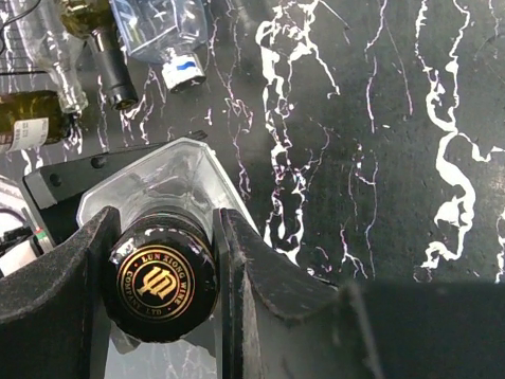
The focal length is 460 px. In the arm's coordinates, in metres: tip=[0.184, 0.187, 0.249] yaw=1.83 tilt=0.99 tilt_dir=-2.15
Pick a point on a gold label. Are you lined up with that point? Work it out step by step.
Gold label: pixel (157, 281)
Spot straight below the gripper: (423, 138)
Offset right in the picture ~ 0.027 m (measured in the arm's xy plane; from this camera angle, the point appears left of the landing spot)
Offset up in the picture ~ -0.002 m
Picture right, in the arm's axes = (cos(yaw), sin(yaw)) = (cos(1.83), sin(1.83)) = (-0.256, 0.967)
Picture up, in the arm's axes = (-sin(yaw), cos(yaw)) = (-0.967, -0.256)
Move = offset right * picture right + offset up * picture up = 0.027 * (-0.256, 0.967) + (-0.002) * (-0.967, -0.256) = (-0.005, 0.027) m
Target = tip + move = (0.184, 0.187) + (-0.005, 0.027) = (0.179, 0.214) m
Length of the move = sqrt((-0.005)**2 + 0.027**2) = 0.027 m
Lined up (within 0.02 m)? 0.027 >= 0.02, so no
